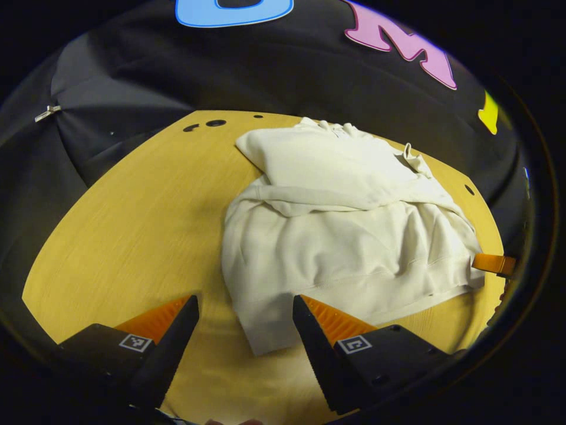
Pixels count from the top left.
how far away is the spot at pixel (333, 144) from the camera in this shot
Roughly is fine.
Depth: 32 centimeters.
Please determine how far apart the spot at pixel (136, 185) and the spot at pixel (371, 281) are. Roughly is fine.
Roughly 35 centimeters.
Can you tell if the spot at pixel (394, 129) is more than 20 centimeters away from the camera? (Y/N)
Y
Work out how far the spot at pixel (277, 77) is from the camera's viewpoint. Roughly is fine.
Estimated at 36 centimeters.
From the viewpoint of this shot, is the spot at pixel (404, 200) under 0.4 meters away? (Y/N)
Y
